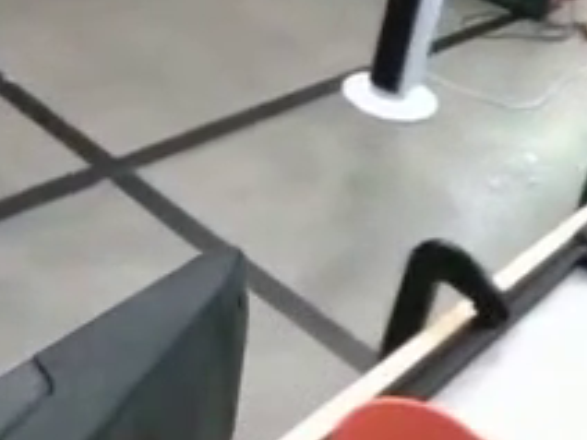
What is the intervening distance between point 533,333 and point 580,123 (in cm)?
238.4

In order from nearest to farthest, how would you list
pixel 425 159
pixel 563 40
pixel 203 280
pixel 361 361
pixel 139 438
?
1. pixel 139 438
2. pixel 203 280
3. pixel 361 361
4. pixel 425 159
5. pixel 563 40

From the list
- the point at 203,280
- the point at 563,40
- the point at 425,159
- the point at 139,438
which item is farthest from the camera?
the point at 563,40

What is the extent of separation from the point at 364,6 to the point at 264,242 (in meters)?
1.54

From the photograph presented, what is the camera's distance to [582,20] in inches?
143.29

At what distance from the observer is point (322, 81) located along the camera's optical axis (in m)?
2.91

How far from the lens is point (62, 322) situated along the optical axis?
6.348 feet

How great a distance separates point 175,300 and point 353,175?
242.4cm

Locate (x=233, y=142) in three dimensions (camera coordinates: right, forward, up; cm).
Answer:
(-16.1, 255.7, 22.2)

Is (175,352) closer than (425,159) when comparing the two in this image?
Yes

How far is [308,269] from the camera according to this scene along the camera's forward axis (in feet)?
7.11

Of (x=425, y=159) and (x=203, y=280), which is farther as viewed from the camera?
(x=425, y=159)

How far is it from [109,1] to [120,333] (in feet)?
10.66

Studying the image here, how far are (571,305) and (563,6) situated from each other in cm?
331.0

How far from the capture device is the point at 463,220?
239.8cm

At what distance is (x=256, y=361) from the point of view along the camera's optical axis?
191.8cm

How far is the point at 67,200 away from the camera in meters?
2.26

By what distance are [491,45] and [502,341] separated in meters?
2.79

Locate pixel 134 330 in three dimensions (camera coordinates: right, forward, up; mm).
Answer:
(-14, 84, -10)

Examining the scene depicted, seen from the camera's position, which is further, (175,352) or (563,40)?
(563,40)

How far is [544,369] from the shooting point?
26.32 inches

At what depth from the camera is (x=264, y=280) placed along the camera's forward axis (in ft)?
6.90

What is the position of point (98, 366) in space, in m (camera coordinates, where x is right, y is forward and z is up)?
(-0.015, 0.076, -0.012)
